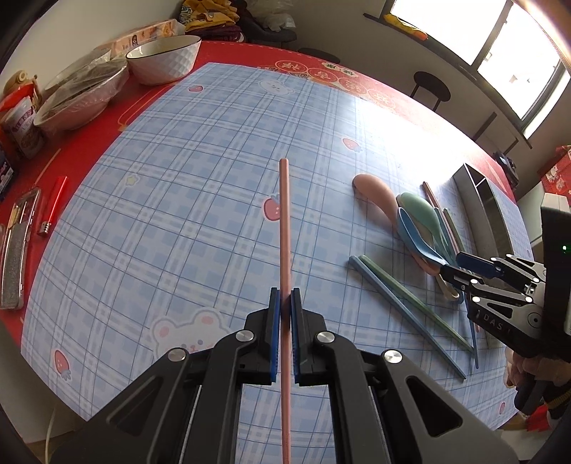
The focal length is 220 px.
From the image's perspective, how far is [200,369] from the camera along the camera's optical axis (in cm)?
6.4

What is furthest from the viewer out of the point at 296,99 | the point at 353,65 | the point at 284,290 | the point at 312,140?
the point at 353,65

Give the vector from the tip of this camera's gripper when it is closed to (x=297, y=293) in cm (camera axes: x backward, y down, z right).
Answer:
(1.6, -0.5, 0.7)

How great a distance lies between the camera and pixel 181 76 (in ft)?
0.946

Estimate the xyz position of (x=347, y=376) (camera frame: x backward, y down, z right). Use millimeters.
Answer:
(-56, 43, 20)

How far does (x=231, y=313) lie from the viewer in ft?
0.517

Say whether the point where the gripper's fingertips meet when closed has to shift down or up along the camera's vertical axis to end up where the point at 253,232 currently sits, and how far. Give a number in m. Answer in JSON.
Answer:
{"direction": "up", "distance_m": 0.039}

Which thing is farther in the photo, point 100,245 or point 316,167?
point 316,167

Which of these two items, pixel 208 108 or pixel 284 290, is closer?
pixel 284 290

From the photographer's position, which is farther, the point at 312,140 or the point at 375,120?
the point at 375,120

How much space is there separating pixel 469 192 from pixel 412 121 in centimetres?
21.1

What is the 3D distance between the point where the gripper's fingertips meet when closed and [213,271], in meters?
0.068

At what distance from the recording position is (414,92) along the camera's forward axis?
0.884 m

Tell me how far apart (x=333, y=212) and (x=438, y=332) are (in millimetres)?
178

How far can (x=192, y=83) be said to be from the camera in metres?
0.289

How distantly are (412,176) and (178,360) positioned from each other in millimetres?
340

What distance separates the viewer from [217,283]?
0.544 ft

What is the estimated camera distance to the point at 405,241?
19.9 cm

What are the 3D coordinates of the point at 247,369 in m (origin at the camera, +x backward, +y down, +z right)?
(-0.065, 0.045, -0.012)

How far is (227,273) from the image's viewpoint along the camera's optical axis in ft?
0.560

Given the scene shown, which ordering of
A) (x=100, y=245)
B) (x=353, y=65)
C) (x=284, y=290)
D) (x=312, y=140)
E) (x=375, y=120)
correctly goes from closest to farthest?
(x=284, y=290)
(x=100, y=245)
(x=312, y=140)
(x=375, y=120)
(x=353, y=65)

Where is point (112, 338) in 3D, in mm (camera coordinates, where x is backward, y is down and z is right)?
(-125, 82, -140)

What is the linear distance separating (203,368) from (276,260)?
124 millimetres

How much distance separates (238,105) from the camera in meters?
0.271

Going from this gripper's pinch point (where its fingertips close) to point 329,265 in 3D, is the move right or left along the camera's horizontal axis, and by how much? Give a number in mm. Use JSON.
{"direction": "right", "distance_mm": 40}

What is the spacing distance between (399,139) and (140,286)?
1.367ft

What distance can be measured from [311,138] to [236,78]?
0.664ft
